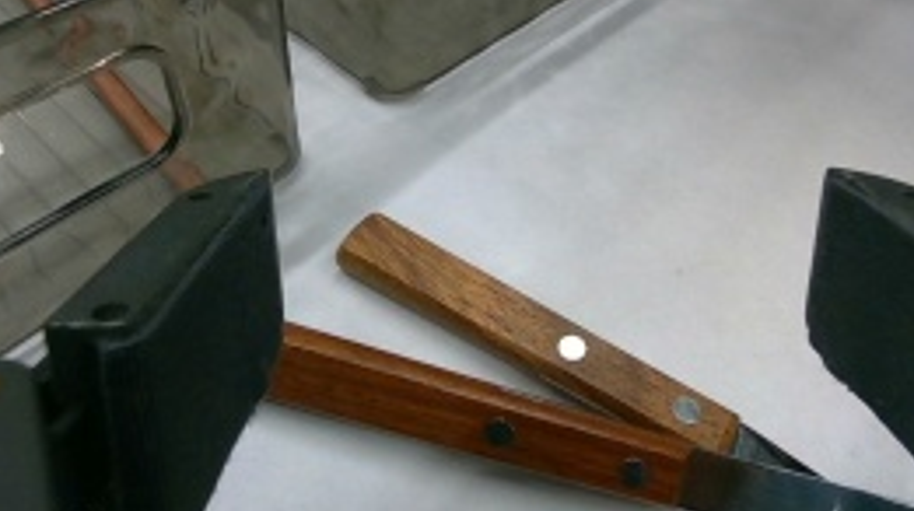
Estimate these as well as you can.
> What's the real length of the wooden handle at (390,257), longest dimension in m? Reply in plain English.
It comes to about 0.097m.
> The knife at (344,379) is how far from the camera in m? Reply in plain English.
0.156m or so.
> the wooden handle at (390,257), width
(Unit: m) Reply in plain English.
Something like 0.013m.
